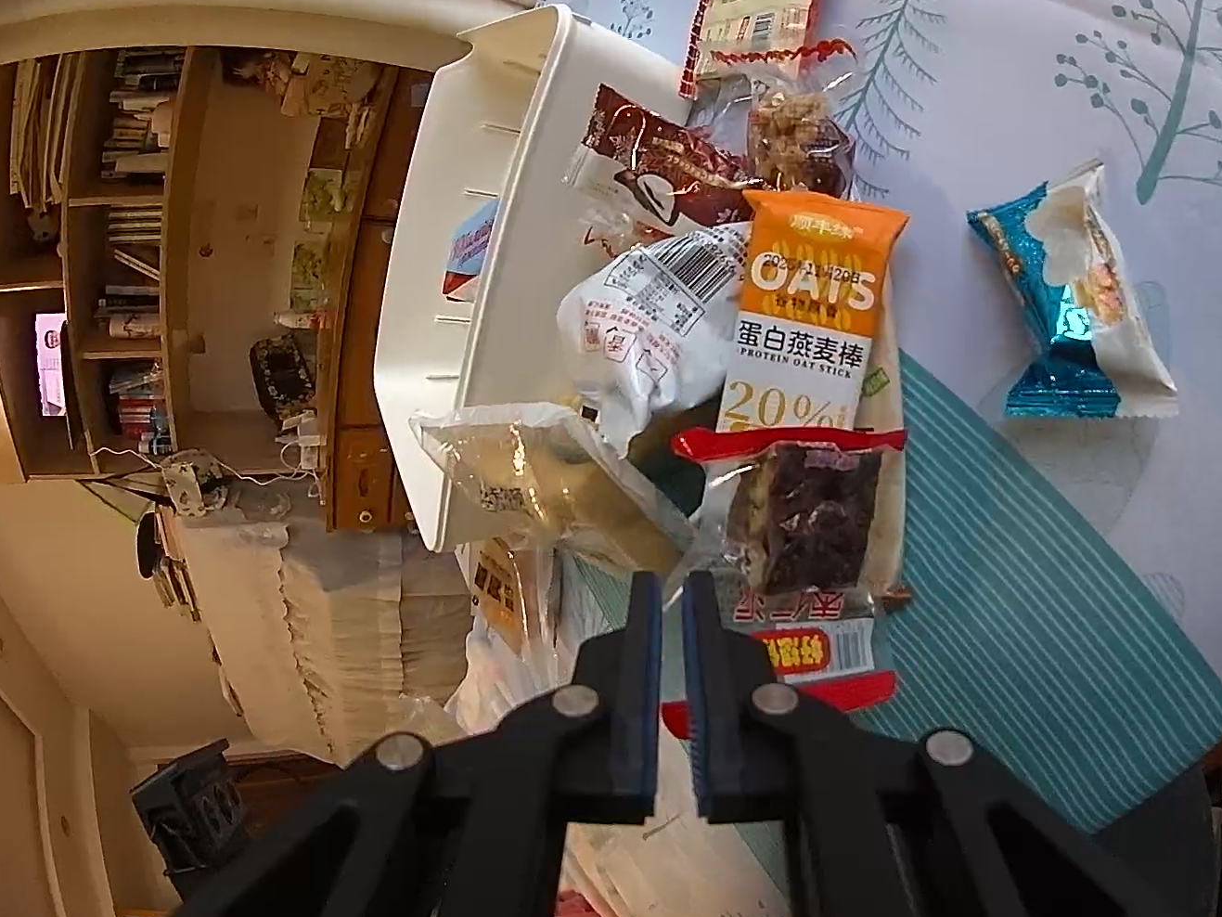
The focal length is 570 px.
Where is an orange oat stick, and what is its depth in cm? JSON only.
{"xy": [817, 253], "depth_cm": 16.2}
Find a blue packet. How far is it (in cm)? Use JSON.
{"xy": [1096, 367], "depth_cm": 11.4}
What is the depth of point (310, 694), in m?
1.648
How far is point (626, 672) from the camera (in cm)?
8.9
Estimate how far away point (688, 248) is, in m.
0.184
